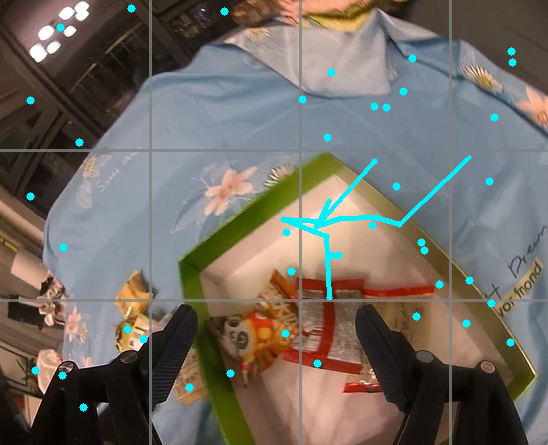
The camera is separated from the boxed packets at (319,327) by 0.174 meters.
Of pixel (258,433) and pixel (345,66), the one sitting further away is pixel (345,66).
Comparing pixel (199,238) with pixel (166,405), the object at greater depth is pixel (199,238).
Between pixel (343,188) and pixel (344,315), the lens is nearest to pixel (344,315).
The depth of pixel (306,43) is 0.407 meters.
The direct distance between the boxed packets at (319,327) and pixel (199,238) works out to 0.257 meters.
